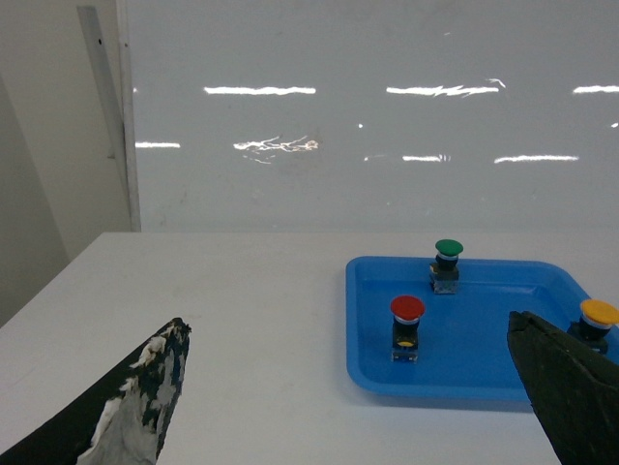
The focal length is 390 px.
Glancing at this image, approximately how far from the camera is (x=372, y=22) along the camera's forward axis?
2.293ft

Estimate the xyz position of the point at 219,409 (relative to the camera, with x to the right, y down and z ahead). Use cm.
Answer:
(-10.7, 17.7, 40.6)

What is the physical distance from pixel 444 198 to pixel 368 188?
0.15 meters

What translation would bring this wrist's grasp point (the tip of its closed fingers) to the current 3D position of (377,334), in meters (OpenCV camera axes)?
(0.062, 0.097, 0.393)

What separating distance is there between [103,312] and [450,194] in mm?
625

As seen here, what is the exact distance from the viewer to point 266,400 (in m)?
0.41

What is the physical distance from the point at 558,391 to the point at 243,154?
720 millimetres

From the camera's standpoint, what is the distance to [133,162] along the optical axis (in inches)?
29.43

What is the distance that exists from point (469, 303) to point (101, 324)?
0.51 meters

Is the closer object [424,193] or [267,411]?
[267,411]

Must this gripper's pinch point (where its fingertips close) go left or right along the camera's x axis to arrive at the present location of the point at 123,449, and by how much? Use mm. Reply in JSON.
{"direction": "left", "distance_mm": 46}

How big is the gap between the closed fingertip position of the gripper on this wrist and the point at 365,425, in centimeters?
33.3

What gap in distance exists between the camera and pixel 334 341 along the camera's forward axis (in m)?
0.49

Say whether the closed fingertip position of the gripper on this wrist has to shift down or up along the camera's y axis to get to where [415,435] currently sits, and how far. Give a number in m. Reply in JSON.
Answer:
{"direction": "down", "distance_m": 0.168}

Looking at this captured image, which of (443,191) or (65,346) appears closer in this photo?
(65,346)

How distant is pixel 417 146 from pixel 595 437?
2.335 ft

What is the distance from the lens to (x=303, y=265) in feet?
2.12

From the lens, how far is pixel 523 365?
0.317 ft

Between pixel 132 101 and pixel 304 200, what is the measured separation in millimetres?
371

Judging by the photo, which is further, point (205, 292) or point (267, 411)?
point (205, 292)

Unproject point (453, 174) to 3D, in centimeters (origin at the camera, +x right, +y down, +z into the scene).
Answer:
(25.3, -12.5, 75.1)

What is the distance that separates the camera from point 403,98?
0.72m

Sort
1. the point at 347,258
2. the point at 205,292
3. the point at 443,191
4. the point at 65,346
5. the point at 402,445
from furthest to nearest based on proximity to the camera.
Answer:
1. the point at 443,191
2. the point at 347,258
3. the point at 205,292
4. the point at 65,346
5. the point at 402,445

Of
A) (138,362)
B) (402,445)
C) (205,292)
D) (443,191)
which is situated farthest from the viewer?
(443,191)

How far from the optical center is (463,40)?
70.3cm

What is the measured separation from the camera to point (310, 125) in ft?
2.41

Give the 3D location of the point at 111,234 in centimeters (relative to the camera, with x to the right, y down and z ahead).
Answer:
(-39.8, -0.9, 73.7)
